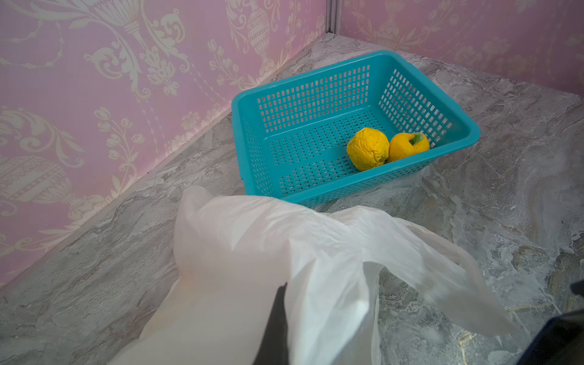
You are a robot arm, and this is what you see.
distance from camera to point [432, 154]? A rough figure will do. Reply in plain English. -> Estimated at 29 centimetres.
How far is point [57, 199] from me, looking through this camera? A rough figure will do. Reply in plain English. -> 39 centimetres, roughly.
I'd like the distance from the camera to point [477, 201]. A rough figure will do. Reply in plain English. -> I'd say 35 centimetres.
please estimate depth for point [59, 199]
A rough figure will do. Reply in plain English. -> The camera is 40 centimetres from point [59, 199].
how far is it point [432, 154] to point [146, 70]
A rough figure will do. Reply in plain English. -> ~52 centimetres
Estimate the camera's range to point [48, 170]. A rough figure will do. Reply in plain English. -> About 37 centimetres from the camera.
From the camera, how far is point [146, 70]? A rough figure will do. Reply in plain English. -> About 40 centimetres from the camera.
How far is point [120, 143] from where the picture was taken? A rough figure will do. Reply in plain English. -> It's about 43 centimetres away.
